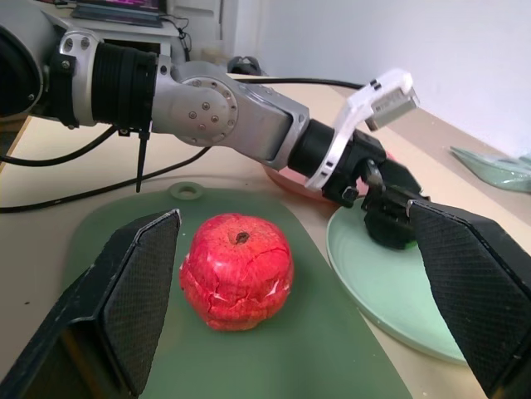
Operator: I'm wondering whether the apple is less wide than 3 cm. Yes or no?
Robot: no
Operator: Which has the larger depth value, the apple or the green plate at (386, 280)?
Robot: the green plate
